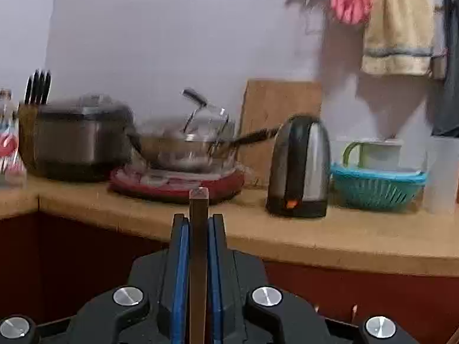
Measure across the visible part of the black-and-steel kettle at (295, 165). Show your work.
True span ≈ 13.8 cm
Edges: (271, 162), (330, 170)
Span in pixels = √((330 − 271)² + (170 − 162)²) = 60 px
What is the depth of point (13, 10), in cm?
134.0
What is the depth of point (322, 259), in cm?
59.8
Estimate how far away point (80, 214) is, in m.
0.786
